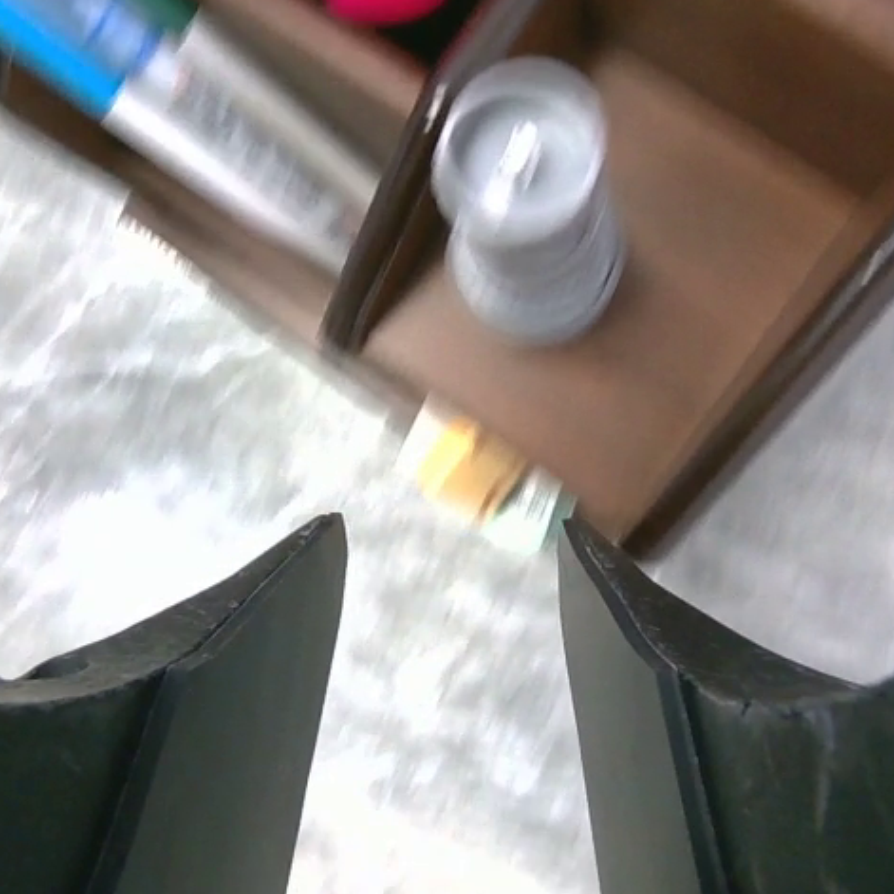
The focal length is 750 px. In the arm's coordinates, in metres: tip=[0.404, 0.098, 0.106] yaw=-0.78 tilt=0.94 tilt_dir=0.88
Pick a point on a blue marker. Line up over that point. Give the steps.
Blue marker: pixel (114, 84)
Where the gripper would land: (481, 522)
Gap right in the picture: about -0.074 m
Gap up in the picture: about 0.097 m
Picture right, in the arm's axes = (cos(yaw), sin(yaw)) = (cos(-0.78), sin(-0.78)) = (0.711, -0.703)
Picture up, in the arm's axes = (-sin(yaw), cos(yaw)) = (0.703, 0.711)
Move = gap right * picture right + gap up * picture up = -0.074 * (0.711, -0.703) + 0.097 * (0.703, 0.711) = (0.016, 0.121) m
Target = tip + move = (0.404, 0.098) + (0.016, 0.121) = (0.420, 0.219) m
Length of the move = sqrt(0.016^2 + 0.121^2) = 0.122 m
Lined up before the move (within 0.02 m)? 0.122 >= 0.02, so no
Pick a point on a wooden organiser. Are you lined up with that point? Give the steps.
Wooden organiser: pixel (807, 137)
Where the gripper would land: (481, 522)
Gap right in the picture: about 0.068 m
Gap up in the picture: about 0.075 m
Picture right, in the arm's axes = (cos(yaw), sin(yaw)) = (cos(-0.78), sin(-0.78)) = (0.711, -0.703)
Picture up, in the arm's axes = (-sin(yaw), cos(yaw)) = (0.703, 0.711)
Move = gap right * picture right + gap up * picture up = 0.068 * (0.711, -0.703) + 0.075 * (0.703, 0.711) = (0.101, 0.006) m
Target = tip + move = (0.404, 0.098) + (0.101, 0.006) = (0.505, 0.104) m
Length of the move = sqrt(0.101^2 + 0.006^2) = 0.101 m
Lined up (within 0.02 m)? 0.101 >= 0.02, so no
